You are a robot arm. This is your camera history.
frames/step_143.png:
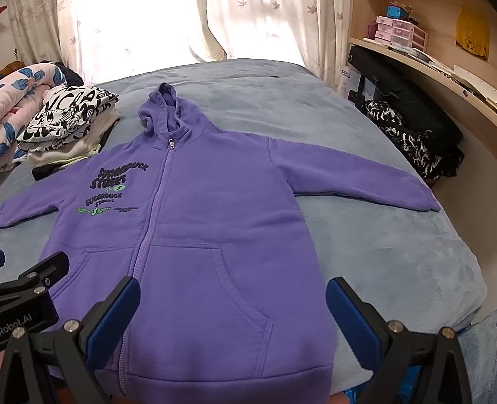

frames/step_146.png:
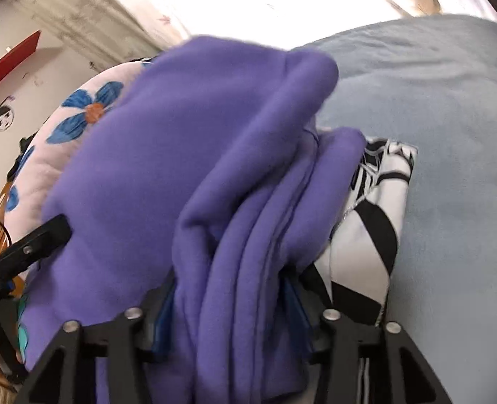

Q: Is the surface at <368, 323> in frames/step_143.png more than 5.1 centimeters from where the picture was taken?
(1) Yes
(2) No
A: (1)
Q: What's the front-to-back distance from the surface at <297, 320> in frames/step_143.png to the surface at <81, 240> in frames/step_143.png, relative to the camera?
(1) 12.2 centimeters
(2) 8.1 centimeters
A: (2)
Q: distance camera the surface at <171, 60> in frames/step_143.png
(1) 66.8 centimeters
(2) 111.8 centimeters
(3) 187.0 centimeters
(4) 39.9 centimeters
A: (2)
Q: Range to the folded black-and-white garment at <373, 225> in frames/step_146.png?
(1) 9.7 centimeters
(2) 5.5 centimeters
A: (1)
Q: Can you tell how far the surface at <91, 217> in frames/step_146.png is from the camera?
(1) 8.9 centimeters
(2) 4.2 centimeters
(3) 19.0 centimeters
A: (1)
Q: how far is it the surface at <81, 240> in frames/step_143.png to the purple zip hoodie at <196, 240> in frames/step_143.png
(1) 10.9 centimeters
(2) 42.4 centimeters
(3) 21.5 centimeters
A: (3)
